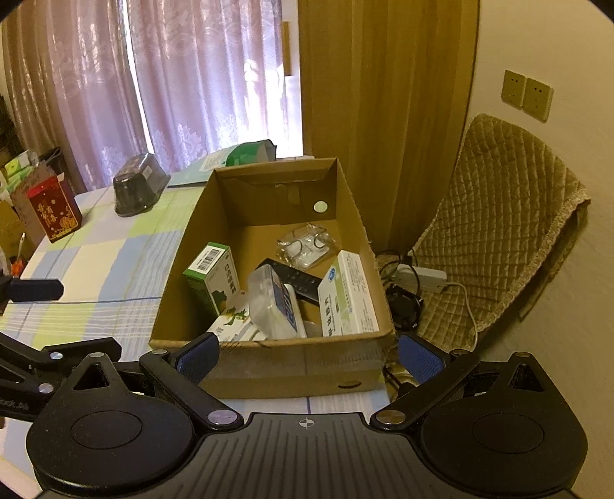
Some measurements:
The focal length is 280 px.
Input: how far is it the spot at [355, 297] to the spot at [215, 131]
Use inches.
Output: 58.9 in
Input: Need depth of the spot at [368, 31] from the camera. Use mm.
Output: 514 mm
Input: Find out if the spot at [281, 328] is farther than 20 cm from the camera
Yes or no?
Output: yes
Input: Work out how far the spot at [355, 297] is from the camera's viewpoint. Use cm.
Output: 28.2 cm
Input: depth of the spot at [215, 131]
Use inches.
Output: 56.2 in
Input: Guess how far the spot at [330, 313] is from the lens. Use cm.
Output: 31.6 cm
